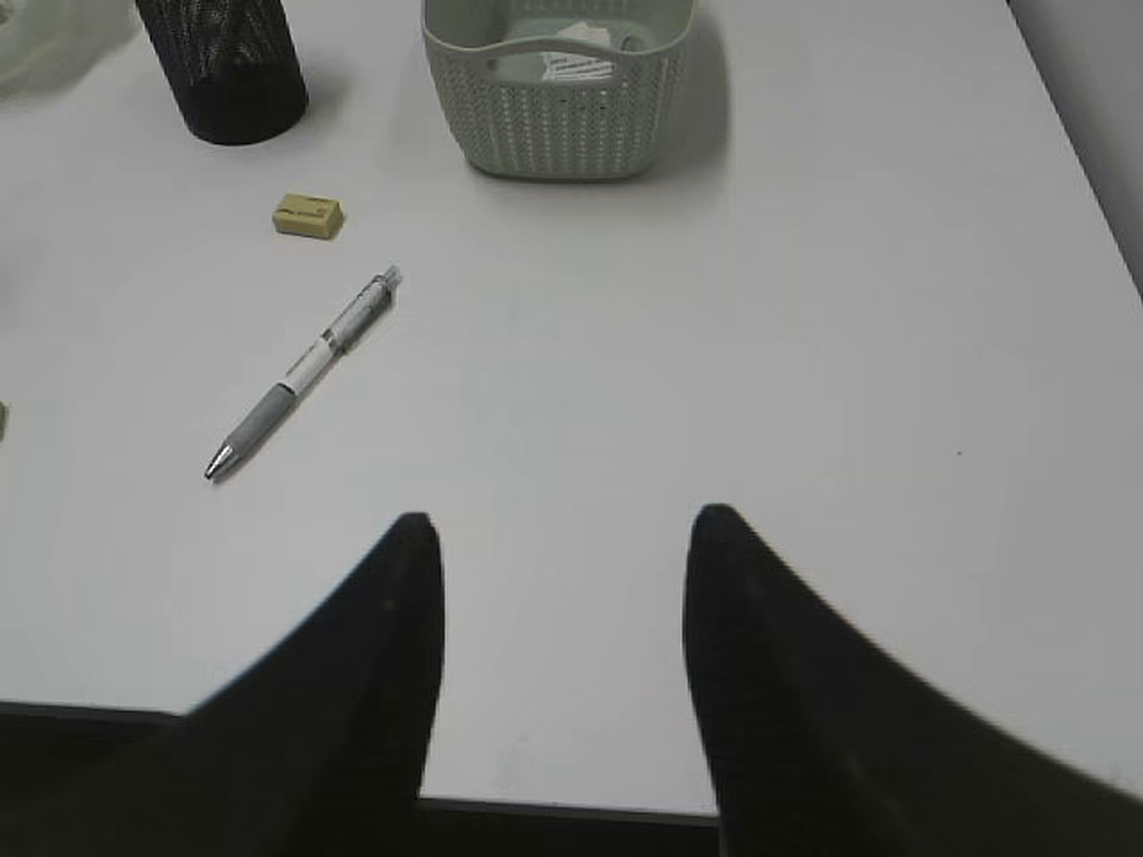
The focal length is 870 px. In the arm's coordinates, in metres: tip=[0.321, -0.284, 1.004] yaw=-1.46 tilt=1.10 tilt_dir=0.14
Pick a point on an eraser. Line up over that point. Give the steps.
Eraser: at (299, 215)
Where the gripper would land: below the picture
Offset right in the picture ≈ -0.153 m
Offset up in the picture ≈ 0.330 m
Picture right, in the arm's axes = (cos(yaw), sin(yaw)) = (cos(-1.46), sin(-1.46)) = (0.111, -0.994)
Picture up, in the arm's axes = (-sin(yaw), cos(yaw)) = (0.994, 0.111)
Move = offset right × picture right + offset up × picture up = -0.153 × (0.111, -0.994) + 0.330 × (0.994, 0.111) = (0.311, 0.189) m
New position = tip + move = (0.321, -0.284) + (0.311, 0.189) = (0.632, -0.095) m
Length of the move = √(0.311² + 0.189²) = 0.364 m
Lined up before the move (within 0.02 m)? 0.364 ≥ 0.02, so no
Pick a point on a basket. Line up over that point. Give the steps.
Basket: at (529, 115)
Where the gripper would land: below the picture
Offset right in the picture ≈ -0.022 m
Offset up in the picture ≈ 0.360 m
Picture right, in the arm's axes = (cos(yaw), sin(yaw)) = (cos(-1.46), sin(-1.46)) = (0.111, -0.994)
Picture up, in the arm's axes = (-sin(yaw), cos(yaw)) = (0.994, 0.111)
Move = offset right × picture right + offset up × picture up = -0.022 × (0.111, -0.994) + 0.360 × (0.994, 0.111) = (0.355, 0.062) m
New position = tip + move = (0.321, -0.284) + (0.355, 0.062) = (0.676, -0.222) m
Length of the move = √(0.355² + 0.062²) = 0.360 m
Lined up before the move (within 0.02 m)? 0.360 ≥ 0.02, so no
